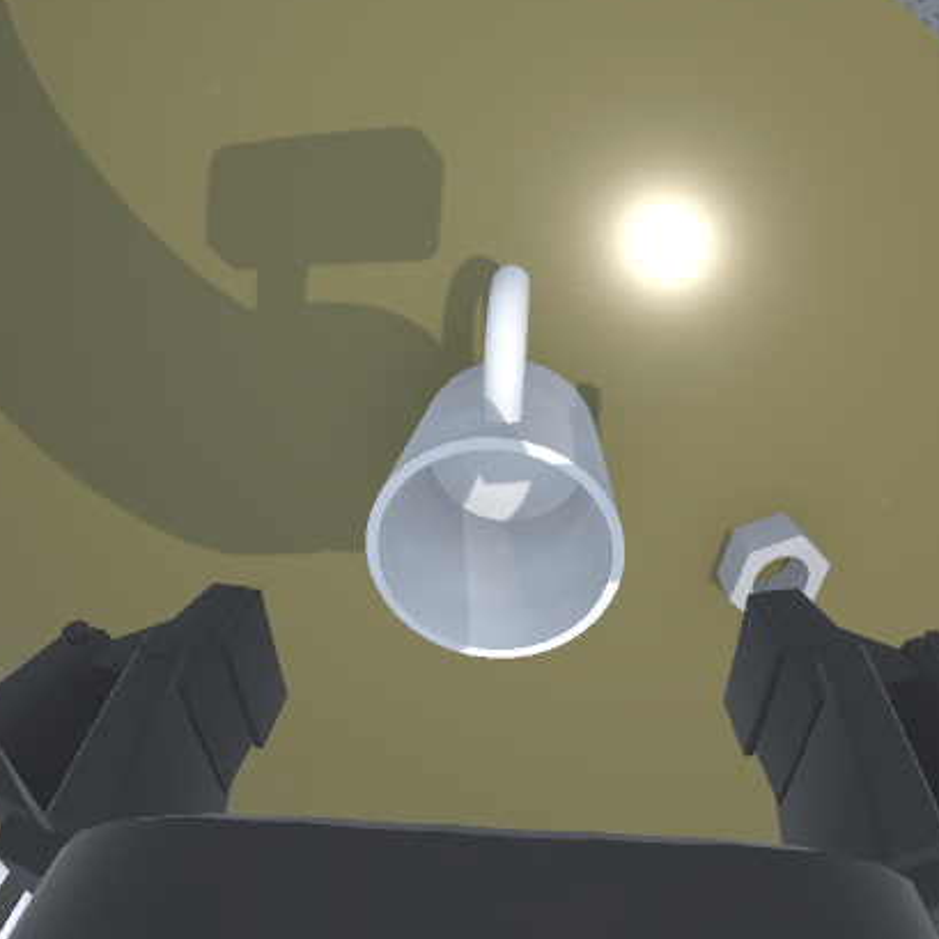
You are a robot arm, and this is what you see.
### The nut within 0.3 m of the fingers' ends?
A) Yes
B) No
A)

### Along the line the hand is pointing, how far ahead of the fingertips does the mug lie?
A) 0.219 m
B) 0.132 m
B)

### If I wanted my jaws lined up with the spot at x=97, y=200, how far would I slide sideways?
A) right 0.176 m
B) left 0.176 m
B)

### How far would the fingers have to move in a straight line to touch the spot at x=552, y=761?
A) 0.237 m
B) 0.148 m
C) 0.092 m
A)

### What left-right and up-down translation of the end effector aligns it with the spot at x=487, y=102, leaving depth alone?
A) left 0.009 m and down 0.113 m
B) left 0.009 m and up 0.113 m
B)

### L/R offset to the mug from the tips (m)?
left 0.006 m

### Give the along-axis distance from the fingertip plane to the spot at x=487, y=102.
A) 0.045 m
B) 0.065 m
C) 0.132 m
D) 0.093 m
C)

